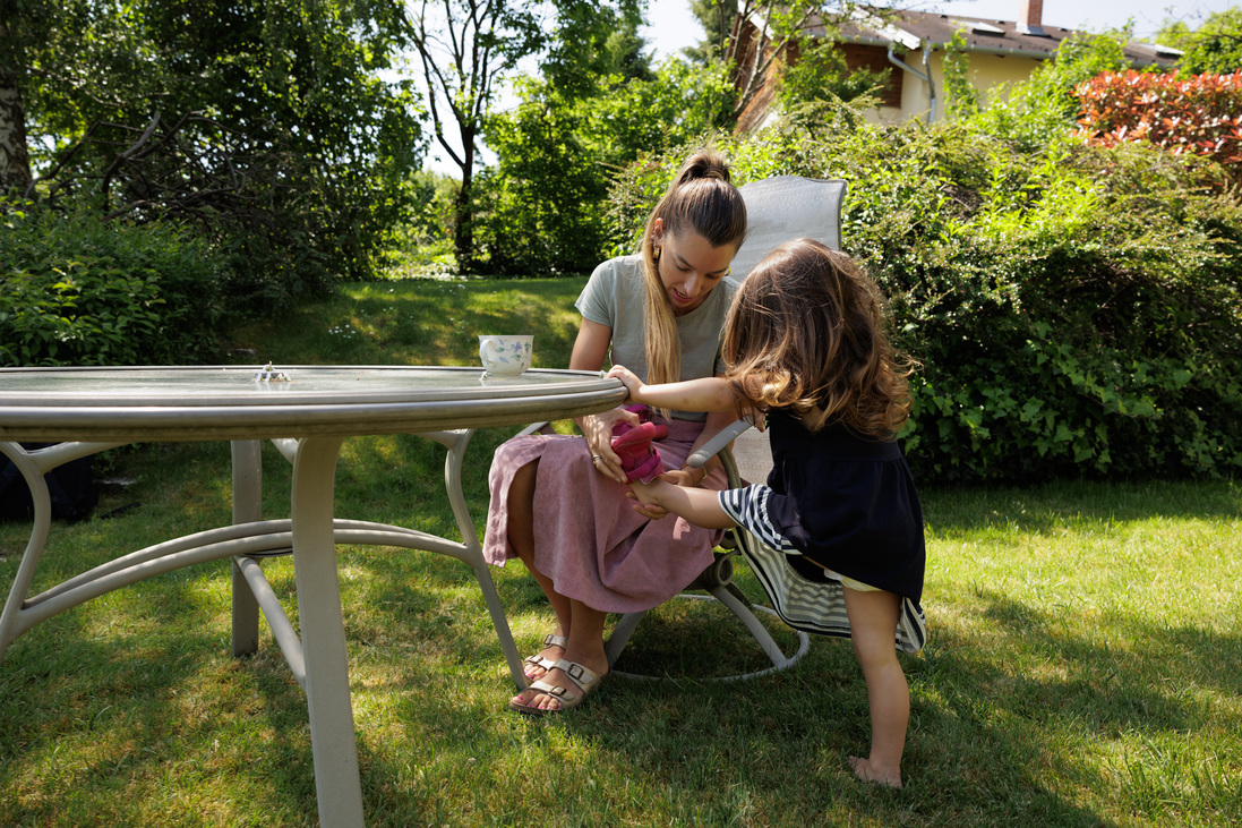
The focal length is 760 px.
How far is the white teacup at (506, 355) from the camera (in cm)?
160.3
